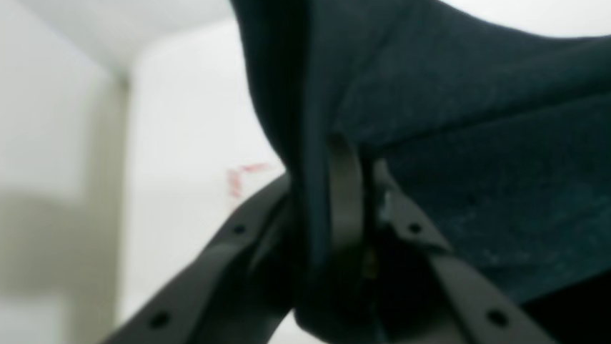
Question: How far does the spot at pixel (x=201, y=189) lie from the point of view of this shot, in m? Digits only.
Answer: 0.482

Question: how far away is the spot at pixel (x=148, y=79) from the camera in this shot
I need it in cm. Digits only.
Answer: 60.2

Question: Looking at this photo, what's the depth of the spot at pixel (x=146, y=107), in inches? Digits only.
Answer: 22.8

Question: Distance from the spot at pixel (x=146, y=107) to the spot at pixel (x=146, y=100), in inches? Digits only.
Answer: 0.5

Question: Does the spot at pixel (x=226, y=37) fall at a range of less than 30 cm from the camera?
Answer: No.

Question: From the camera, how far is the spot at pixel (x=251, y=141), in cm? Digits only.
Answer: 48.3

